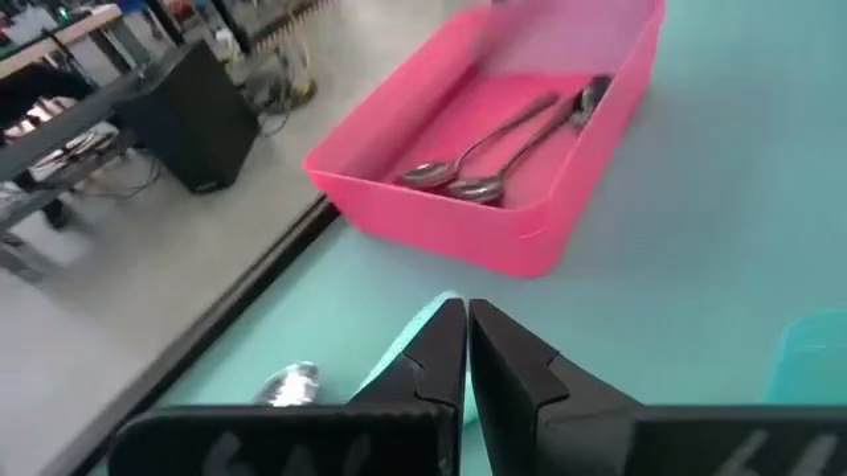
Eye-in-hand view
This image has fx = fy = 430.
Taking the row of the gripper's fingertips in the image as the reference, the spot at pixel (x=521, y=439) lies below it.
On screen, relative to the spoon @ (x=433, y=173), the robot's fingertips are lower.
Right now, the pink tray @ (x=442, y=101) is 35.1 cm from the gripper tips.
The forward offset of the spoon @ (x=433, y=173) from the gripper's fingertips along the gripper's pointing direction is 24.8 cm.
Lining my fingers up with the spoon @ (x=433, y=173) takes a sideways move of 0.6 cm to the left.
